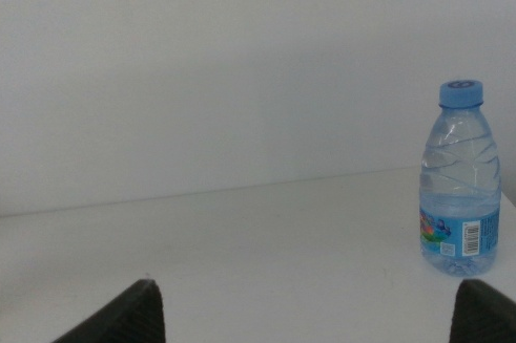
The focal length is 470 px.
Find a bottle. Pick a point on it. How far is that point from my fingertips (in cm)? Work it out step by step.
Where the fingertips would meet: pixel (309, 314), depth ≈ 11.9 cm
Bottle: pixel (461, 189), depth ≈ 38.0 cm
Forward = object depth − fingertip depth = 38.0 − 11.9 = 26.1 cm
Right of the fingertips ≈ 13.6 cm
Down from the fingertips ≈ -3.1 cm
Straight-line distance = √(forward² + right² + down²) = √(26.1² + 13.6² + (-3.1)²) = 29.6 cm
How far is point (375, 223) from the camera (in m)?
0.524
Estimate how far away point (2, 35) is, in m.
0.587
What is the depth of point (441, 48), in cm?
57.9
